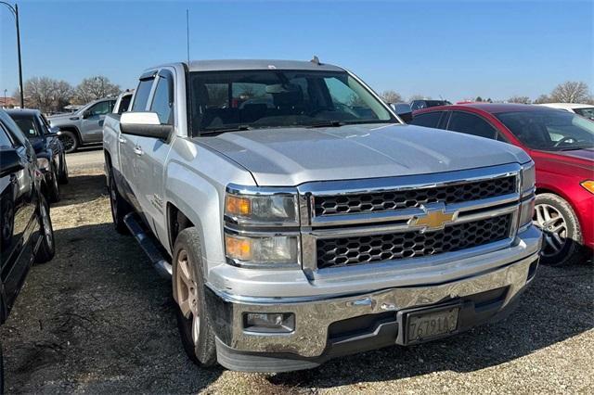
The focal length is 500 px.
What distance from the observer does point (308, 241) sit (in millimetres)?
2330

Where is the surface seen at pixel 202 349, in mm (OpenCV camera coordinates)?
(-528, 851, 2805)

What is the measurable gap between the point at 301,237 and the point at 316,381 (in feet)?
3.46

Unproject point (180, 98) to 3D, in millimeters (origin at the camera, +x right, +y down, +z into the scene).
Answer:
(-838, -711, 3598)

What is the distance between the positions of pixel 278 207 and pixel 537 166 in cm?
358

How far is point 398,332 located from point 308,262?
59 centimetres

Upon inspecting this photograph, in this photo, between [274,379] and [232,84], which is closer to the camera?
[274,379]

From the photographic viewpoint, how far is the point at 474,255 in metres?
2.65

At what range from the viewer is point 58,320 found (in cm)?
382

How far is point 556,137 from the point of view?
5.32 meters

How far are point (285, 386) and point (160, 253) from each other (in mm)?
1732

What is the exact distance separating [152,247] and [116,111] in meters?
3.15

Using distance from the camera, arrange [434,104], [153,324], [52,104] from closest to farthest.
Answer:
[153,324] < [434,104] < [52,104]

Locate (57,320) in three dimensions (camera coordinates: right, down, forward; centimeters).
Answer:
(-183, 94, 382)

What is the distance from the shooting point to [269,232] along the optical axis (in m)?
2.32

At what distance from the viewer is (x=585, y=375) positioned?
2.94 metres

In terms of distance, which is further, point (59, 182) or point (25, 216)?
point (59, 182)

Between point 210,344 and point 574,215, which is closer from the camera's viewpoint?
point 210,344

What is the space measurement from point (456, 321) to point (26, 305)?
11.2ft

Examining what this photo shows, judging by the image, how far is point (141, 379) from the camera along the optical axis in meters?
2.98

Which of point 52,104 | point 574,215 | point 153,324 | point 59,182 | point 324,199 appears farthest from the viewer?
point 52,104

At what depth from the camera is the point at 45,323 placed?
3.78m

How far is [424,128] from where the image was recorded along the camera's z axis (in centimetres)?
370
